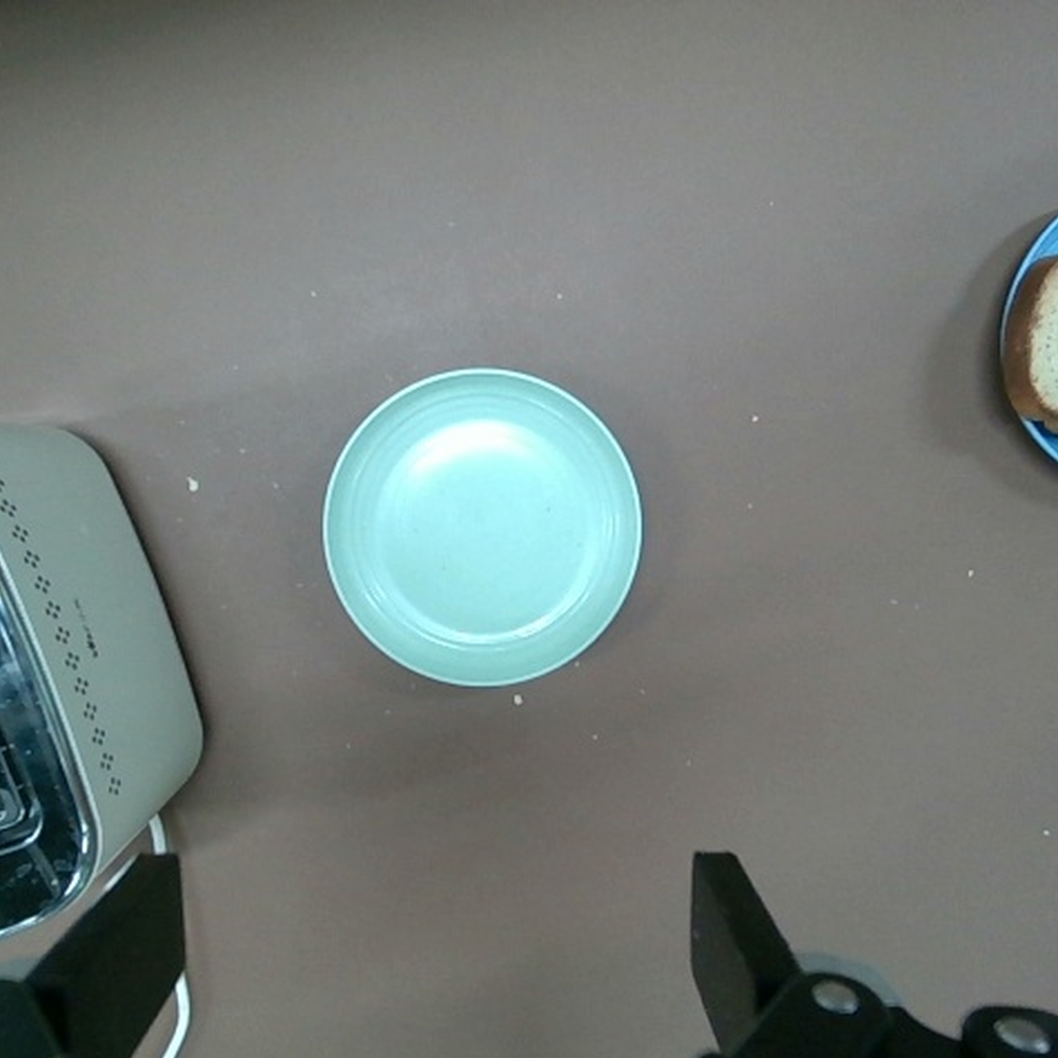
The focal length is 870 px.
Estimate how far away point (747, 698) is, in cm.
57.9
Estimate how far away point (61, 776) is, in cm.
39.4
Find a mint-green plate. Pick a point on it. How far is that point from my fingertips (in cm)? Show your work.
Where the fingertips would meet: at (440, 870), depth ≈ 16.4 cm
Mint-green plate: at (479, 502), depth ≈ 55.5 cm
Forward = object depth − fingertip depth = 55.5 − 16.4 = 39.1 cm
Right of the fingertips ≈ 0.1 cm
Down from the fingertips ≈ -8.9 cm
Straight-line distance = √(forward² + right² + down²) = √(39.1² + 0.1² + (-8.9)²) = 40.1 cm
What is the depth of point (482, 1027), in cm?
60.0
